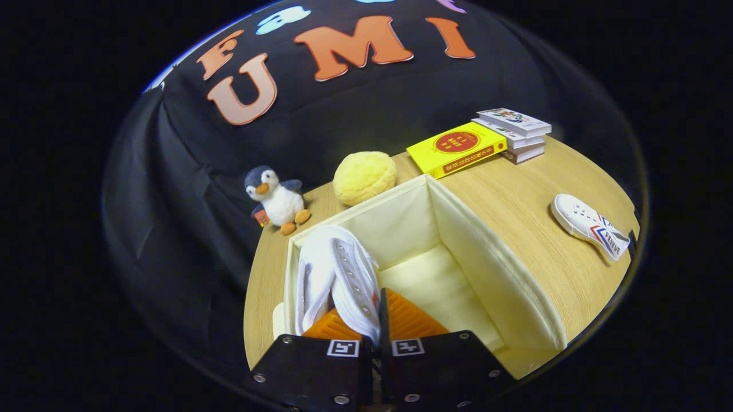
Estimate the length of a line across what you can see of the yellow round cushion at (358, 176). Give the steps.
Physical span ~ 15.6 cm
Edges: (333, 189), (393, 160)
Span in pixels = sqrt((393 - 333)**2 + (189 - 160)**2) = 67 px
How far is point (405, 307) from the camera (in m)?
0.107
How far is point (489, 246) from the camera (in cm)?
12.8
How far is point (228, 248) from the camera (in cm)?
68.4
